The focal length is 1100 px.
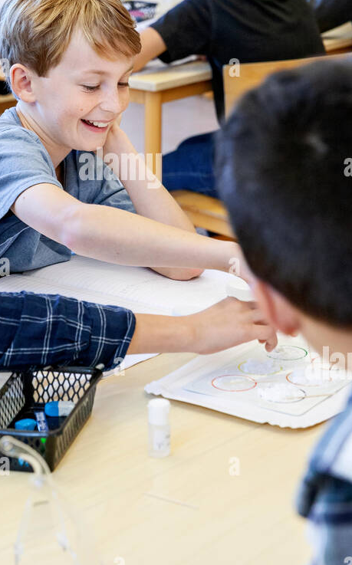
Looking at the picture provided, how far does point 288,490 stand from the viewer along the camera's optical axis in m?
1.14

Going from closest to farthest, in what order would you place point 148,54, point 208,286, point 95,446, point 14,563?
point 14,563 → point 95,446 → point 208,286 → point 148,54

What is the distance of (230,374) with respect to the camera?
139 centimetres

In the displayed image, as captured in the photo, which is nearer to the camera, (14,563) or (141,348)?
(14,563)

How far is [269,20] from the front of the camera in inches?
110

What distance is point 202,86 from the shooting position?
2.89 metres

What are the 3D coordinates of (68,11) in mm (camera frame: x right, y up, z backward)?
(-168, 424, -1690)

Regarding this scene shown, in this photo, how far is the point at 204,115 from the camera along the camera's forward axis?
475 centimetres

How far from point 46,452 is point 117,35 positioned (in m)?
0.81

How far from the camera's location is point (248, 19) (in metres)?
2.78

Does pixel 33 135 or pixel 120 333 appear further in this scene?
pixel 33 135

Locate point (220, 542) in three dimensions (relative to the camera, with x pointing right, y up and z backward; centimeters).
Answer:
(4, -24, -105)

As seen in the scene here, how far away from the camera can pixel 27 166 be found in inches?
63.2

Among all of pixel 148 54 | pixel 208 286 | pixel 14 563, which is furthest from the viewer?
pixel 148 54

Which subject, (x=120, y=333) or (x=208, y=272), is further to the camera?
(x=208, y=272)

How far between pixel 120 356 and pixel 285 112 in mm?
710

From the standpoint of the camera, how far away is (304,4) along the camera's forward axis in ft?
9.39

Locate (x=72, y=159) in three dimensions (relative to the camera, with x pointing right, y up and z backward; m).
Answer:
(-0.18, 0.21, -1.89)

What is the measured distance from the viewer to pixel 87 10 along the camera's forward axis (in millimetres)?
1696

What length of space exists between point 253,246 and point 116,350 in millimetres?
669

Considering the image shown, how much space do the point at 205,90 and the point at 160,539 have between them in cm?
200

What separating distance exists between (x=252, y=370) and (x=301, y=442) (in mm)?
181

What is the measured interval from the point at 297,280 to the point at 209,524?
18.6 inches
